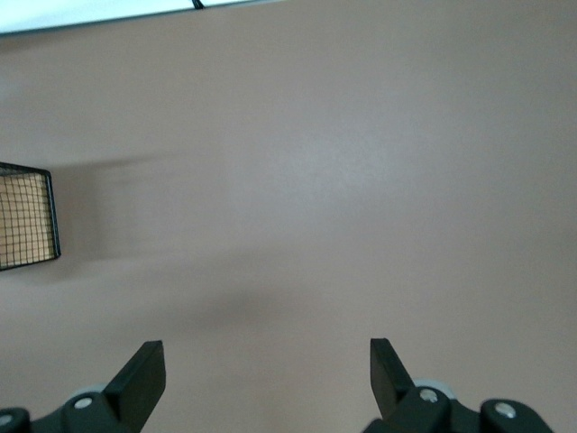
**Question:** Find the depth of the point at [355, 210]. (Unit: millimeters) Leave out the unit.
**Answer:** 622

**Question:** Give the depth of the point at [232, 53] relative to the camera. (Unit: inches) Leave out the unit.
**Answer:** 24.0

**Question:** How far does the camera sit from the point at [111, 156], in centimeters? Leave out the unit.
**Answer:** 61.5

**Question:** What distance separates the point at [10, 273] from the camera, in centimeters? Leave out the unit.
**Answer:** 61.9

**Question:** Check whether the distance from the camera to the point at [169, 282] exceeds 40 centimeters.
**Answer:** Yes.

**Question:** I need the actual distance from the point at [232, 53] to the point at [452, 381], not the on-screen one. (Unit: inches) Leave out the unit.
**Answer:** 28.0

